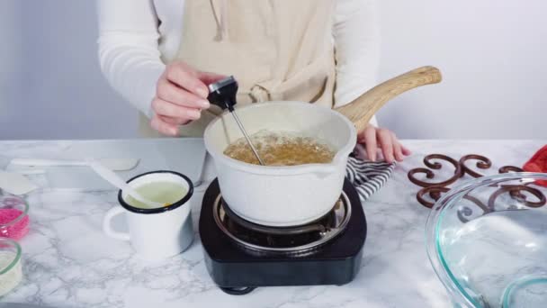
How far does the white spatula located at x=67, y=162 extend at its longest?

19.3 cm

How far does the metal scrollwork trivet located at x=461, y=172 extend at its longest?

19.7 cm

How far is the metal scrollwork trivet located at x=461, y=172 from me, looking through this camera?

110.7 cm

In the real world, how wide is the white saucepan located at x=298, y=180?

14.7 cm

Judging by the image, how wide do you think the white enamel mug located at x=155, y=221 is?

10.7 cm

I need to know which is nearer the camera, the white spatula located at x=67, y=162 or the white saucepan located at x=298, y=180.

the white saucepan

